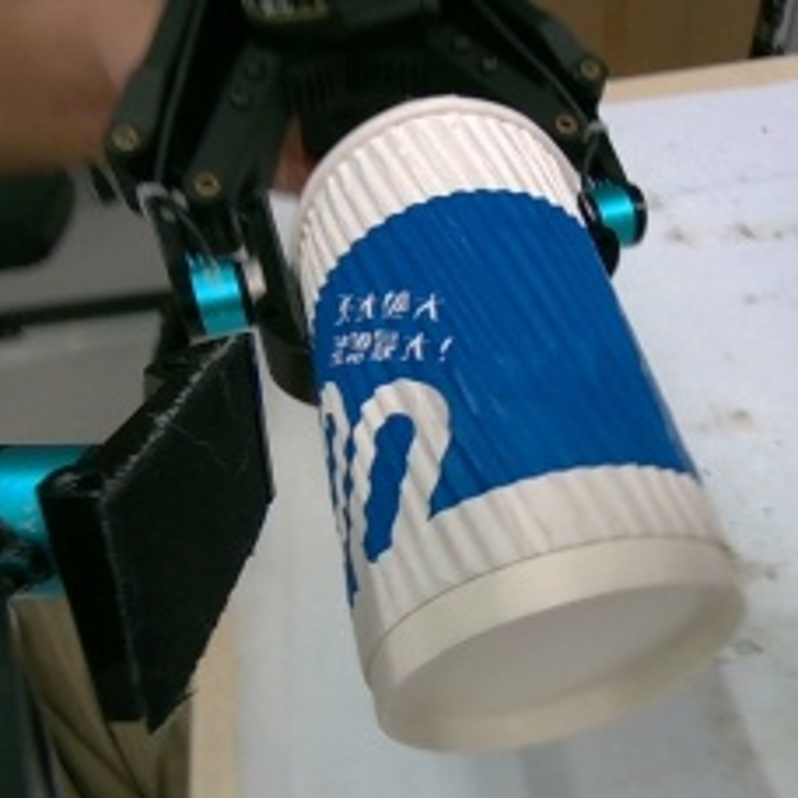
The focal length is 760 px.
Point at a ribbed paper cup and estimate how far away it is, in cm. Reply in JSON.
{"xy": [544, 596], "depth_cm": 9.2}
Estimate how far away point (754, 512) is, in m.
0.281
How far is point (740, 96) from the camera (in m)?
0.546
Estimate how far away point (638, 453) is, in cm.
10.4
